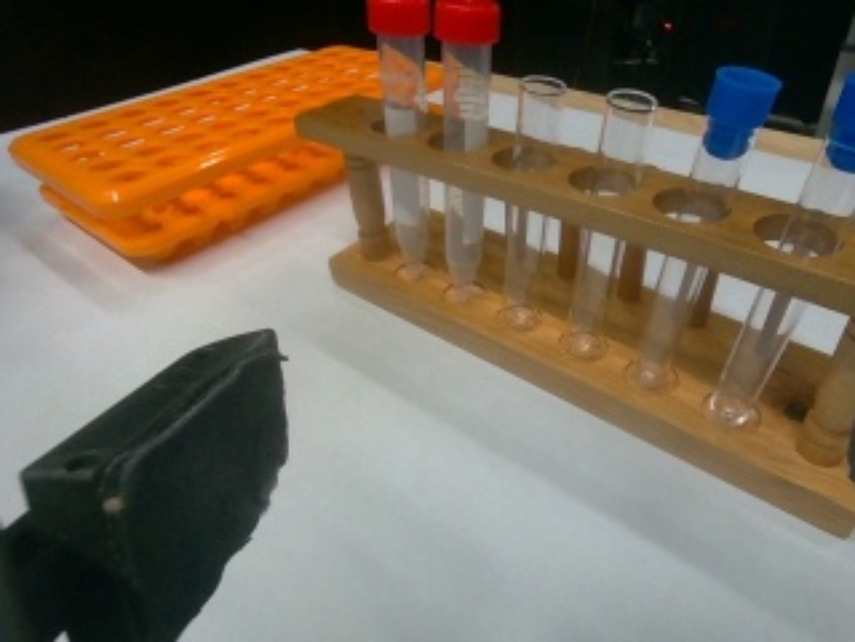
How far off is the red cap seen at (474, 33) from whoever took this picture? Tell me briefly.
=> Close to 18.1 centimetres.
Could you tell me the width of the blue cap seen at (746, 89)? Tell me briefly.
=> About 1.5 centimetres.
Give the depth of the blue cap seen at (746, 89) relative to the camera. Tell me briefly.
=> 14.5 centimetres, roughly.
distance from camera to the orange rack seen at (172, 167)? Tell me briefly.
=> Looks like 29.3 centimetres.
